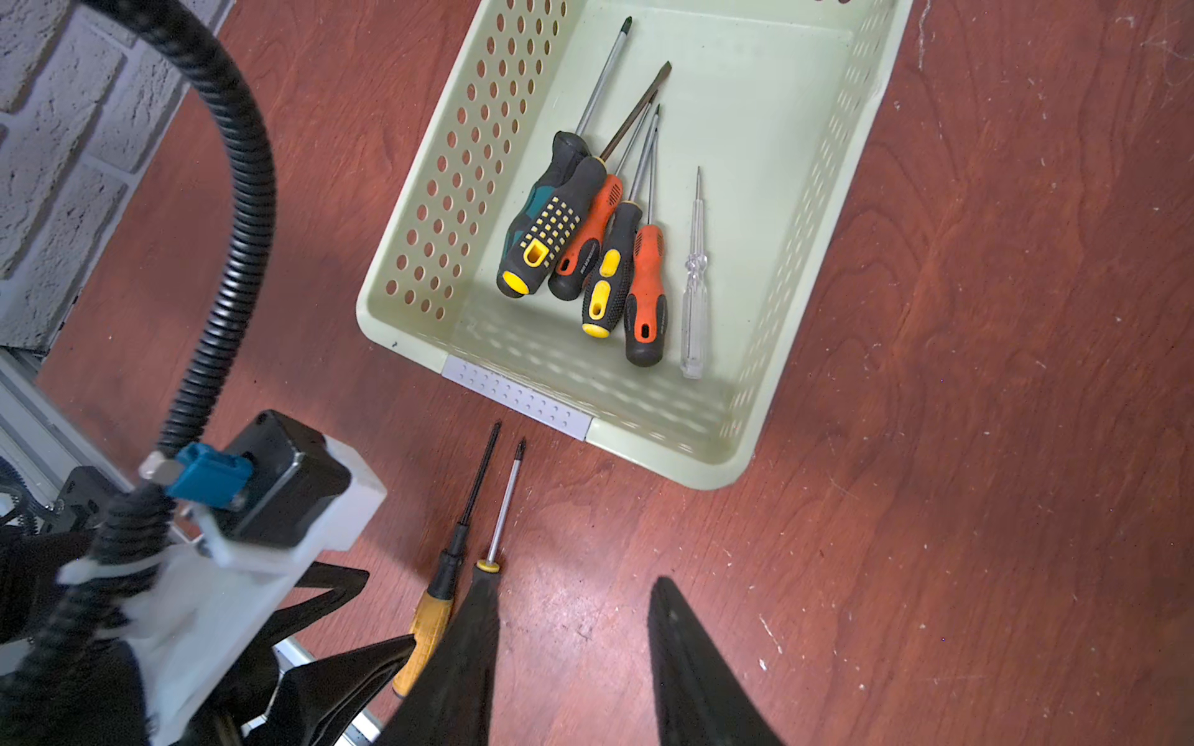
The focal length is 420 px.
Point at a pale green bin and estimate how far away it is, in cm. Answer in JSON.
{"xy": [781, 68], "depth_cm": 27.5}
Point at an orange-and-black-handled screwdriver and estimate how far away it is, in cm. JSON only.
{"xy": [578, 257], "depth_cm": 26.6}
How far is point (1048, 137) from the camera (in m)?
0.234
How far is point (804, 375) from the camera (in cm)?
24.3
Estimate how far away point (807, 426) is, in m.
0.238
